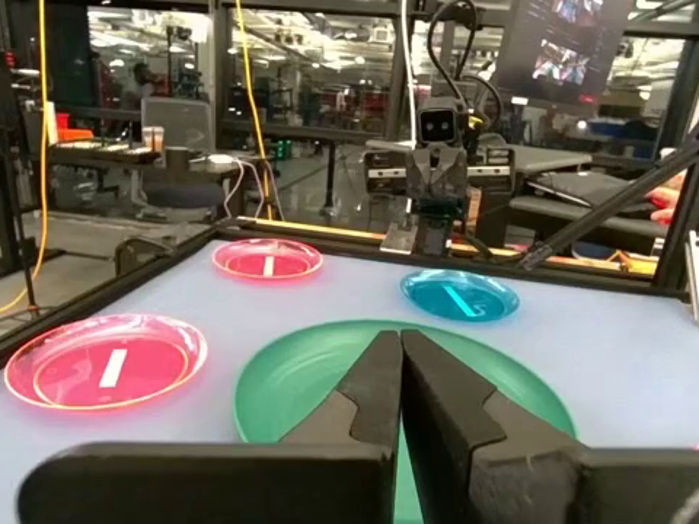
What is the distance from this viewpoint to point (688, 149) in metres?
0.638

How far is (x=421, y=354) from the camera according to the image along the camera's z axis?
0.090 m

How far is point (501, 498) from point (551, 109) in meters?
1.348

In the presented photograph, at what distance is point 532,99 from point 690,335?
75.5 centimetres

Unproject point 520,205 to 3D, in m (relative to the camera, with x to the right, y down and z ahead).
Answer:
(0.387, -0.127, 1.064)

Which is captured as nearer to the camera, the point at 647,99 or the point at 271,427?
the point at 271,427

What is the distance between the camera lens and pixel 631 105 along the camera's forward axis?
3.272m

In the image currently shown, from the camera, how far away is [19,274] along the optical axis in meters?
2.502

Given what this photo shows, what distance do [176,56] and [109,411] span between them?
11.992 ft

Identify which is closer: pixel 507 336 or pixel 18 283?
pixel 507 336

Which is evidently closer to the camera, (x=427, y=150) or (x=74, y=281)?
(x=427, y=150)

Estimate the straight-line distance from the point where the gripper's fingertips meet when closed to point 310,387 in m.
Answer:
0.305

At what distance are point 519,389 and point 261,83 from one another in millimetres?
3484

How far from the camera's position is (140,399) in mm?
362

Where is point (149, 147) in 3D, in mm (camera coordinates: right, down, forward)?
(-891, -508, 2098)

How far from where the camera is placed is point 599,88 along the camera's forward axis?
1.343 metres

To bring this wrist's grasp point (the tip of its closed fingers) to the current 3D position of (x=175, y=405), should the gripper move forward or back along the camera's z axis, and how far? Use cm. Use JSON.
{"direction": "forward", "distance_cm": 26.3}

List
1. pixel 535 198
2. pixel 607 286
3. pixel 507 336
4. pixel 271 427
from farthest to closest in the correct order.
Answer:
1. pixel 535 198
2. pixel 607 286
3. pixel 507 336
4. pixel 271 427

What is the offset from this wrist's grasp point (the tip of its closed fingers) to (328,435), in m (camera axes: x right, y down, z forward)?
(-0.013, 0.002, -0.050)

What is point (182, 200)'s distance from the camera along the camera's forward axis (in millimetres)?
2624

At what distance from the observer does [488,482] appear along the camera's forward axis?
0.054 meters

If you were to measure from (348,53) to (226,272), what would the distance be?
3.158m

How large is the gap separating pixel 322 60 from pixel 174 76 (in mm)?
1107

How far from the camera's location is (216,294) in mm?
578

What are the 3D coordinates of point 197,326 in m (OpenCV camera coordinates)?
(-0.161, 0.069, 0.498)

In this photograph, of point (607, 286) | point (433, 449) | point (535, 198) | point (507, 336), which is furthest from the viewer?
point (535, 198)

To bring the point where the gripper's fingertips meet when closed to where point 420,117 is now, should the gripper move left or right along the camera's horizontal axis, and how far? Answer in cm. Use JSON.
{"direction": "right", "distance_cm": 7.2}
